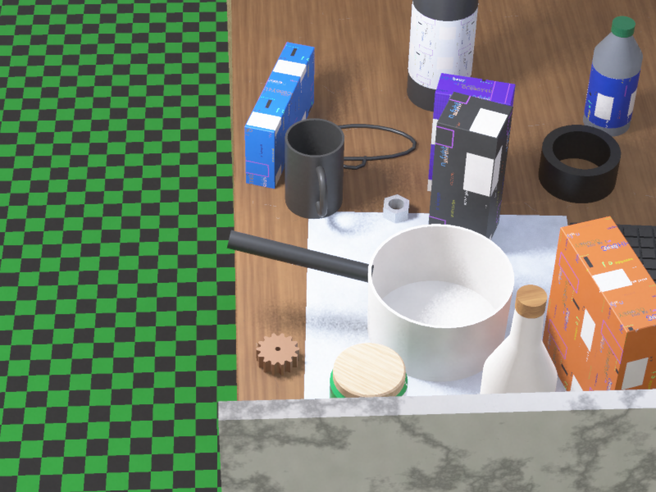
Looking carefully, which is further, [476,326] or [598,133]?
[598,133]

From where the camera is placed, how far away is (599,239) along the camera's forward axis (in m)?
1.798

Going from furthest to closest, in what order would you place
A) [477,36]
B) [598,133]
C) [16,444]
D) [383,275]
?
[16,444] > [477,36] > [598,133] > [383,275]

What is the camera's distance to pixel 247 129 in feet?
6.838

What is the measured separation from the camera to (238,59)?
2.339 meters

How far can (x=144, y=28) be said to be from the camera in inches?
152.12

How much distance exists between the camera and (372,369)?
177.8 cm

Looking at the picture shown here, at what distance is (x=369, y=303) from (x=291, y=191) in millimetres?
241

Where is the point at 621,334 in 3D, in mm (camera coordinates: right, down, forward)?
(308, 93, 1714)

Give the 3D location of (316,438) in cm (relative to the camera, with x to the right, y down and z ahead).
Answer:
(-1.0, 15.9, 135.1)

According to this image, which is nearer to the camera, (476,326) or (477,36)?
(476,326)

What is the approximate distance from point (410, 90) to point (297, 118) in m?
0.181

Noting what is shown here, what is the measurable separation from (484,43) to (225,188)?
1189 millimetres

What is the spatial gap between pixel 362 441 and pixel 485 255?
64.1cm

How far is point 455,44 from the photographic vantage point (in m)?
2.183

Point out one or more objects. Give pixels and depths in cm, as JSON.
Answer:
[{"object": "gear", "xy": [277, 354], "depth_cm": 190.8}, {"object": "pot", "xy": [421, 291], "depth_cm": 200.7}]

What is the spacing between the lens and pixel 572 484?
141.2 cm

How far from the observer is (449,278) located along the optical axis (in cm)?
201.4
